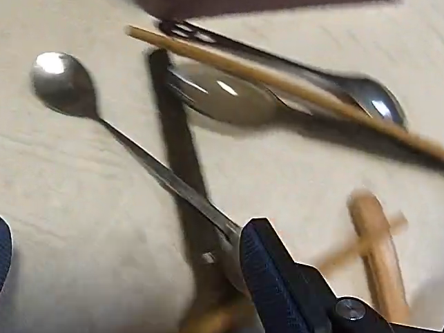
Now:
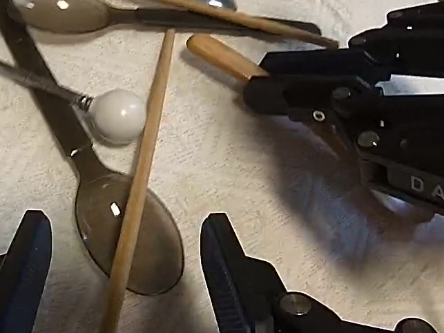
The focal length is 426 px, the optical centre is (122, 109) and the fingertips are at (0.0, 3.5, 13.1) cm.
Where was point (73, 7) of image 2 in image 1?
[237, 94]
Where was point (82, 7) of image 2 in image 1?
[247, 96]
